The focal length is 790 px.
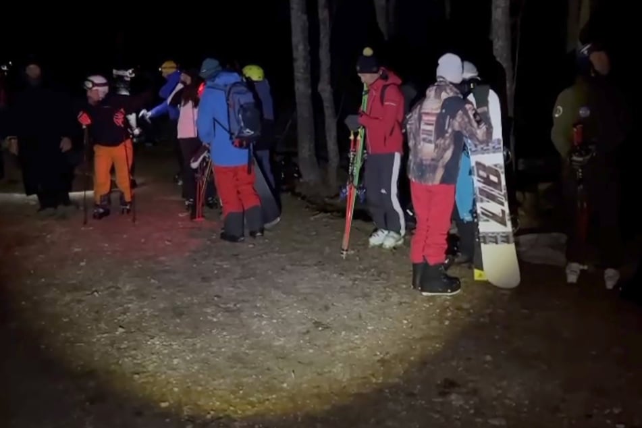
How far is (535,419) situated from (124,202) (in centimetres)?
692

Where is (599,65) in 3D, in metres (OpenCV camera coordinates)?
(2.33, -1.24, 6.66)

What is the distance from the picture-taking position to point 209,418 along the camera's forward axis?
514 centimetres

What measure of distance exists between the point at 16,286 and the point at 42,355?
72.7 inches

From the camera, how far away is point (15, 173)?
14070 mm

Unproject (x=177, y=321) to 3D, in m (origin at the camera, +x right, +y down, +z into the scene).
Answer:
(-1.23, 0.92, 6.81)

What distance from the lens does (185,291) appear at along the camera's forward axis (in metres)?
7.51

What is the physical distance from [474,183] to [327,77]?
5.49 m

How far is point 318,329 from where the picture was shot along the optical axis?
656 centimetres

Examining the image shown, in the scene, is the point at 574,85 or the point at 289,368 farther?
the point at 574,85

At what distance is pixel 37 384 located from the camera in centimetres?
563

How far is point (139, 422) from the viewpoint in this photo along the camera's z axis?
5086mm

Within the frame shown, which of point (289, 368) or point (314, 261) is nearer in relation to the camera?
point (289, 368)

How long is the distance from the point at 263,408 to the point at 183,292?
244 centimetres

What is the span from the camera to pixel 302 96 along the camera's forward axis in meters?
12.3

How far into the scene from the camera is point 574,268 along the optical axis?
23.7ft

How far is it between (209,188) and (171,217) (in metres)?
0.74

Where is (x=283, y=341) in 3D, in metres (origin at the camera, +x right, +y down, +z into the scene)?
(-0.30, 1.02, 6.34)

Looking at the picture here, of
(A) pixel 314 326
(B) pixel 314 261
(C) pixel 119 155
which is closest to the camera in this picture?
(A) pixel 314 326

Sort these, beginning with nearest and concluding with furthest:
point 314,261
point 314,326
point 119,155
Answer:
point 314,326 < point 314,261 < point 119,155

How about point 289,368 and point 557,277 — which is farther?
point 557,277

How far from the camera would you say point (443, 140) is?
6816 millimetres

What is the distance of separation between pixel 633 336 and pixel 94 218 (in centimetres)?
680
